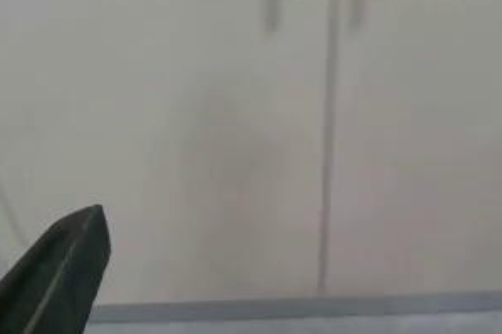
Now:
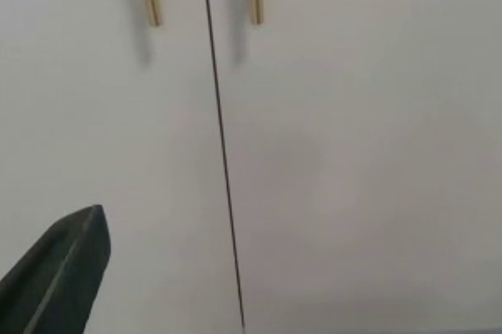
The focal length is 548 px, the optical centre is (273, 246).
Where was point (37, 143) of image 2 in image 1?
[163, 102]
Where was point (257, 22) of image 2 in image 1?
out of view
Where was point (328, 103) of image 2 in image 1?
[430, 65]
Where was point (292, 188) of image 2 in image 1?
[387, 147]
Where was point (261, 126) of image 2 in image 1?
[368, 87]
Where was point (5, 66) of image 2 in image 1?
[148, 28]
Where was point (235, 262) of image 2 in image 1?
[325, 220]
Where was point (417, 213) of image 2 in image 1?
[495, 173]
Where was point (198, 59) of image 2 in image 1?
[322, 23]
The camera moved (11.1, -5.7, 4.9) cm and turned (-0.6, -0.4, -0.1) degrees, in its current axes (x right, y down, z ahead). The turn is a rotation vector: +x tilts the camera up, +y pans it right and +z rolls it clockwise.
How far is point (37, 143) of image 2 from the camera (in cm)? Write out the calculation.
In image 1: (163, 102)
Lens distortion: small
With the camera's turn undone = (163, 102) rotated by (0.6, 0.4, 0.1) degrees = (167, 96)
Shift in x = 167 - 37 = 130 px
Pixels from centre = 167 - 273 = -106 px
Depth = (focal length × move right - pixels from centre × move ahead) / shift = (548 × 11.1 - (-106) × 4.9) / 130 = (6082.8 - (-519.4)) / 130 = 6602.2 / 130 = 50.8 cm
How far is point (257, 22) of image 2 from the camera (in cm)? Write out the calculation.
In image 1: out of view, so can't triangulate
Depth by eye ≈ 43.1 cm
